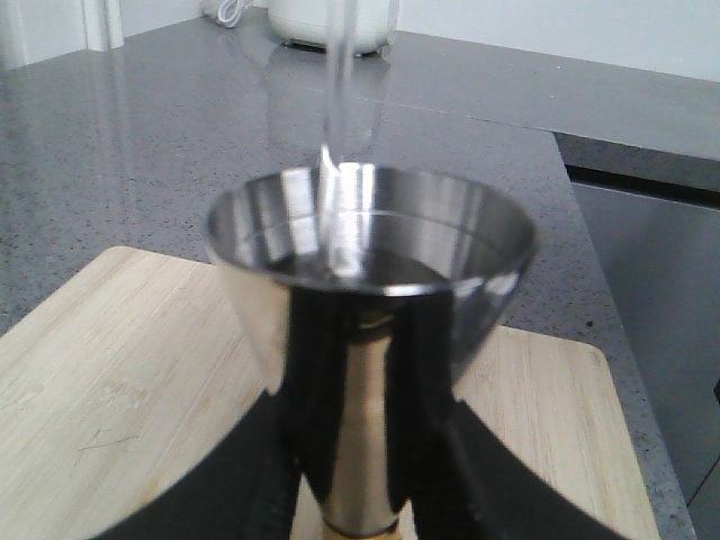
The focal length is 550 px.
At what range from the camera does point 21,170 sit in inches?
16.74

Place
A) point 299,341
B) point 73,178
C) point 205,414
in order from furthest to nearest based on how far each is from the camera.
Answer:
point 73,178
point 205,414
point 299,341

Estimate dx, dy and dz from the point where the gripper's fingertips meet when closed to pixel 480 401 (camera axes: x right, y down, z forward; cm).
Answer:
(5.4, 3.5, 13.2)

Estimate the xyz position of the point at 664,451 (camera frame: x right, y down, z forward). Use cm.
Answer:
(14.1, 9.5, 26.1)

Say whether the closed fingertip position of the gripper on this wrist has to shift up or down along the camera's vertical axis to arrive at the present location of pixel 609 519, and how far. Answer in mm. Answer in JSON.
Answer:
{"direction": "down", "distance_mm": 66}

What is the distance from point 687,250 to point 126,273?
0.704 metres

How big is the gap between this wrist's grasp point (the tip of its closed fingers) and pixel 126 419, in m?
0.140

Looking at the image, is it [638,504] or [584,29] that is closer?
[638,504]

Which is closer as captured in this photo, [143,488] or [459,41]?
[143,488]

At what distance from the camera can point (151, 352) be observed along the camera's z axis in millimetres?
249

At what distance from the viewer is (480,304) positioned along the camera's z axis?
0.209 feet

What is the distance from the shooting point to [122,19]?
0.823 m

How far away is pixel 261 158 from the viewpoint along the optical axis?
1.673 ft

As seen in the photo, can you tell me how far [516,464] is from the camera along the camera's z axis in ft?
0.263

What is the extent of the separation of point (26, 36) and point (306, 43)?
0.419 m

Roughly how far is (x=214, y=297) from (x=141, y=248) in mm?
94

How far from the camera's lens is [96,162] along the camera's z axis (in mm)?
456

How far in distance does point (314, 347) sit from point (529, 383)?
222mm

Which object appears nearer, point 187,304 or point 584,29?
point 187,304

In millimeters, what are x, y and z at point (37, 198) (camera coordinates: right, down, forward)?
(-225, -34, 391)

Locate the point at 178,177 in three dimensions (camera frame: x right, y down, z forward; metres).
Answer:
(-0.148, -0.057, 0.450)

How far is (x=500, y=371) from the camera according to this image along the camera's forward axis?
0.876 feet

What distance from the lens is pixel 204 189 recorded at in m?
0.438

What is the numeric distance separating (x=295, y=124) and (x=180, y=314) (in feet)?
1.209

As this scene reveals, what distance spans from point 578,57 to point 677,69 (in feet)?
0.655

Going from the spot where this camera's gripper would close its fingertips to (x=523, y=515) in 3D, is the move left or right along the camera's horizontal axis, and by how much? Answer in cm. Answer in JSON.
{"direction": "right", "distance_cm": 2.0}

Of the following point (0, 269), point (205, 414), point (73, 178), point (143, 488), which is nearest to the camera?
point (143, 488)
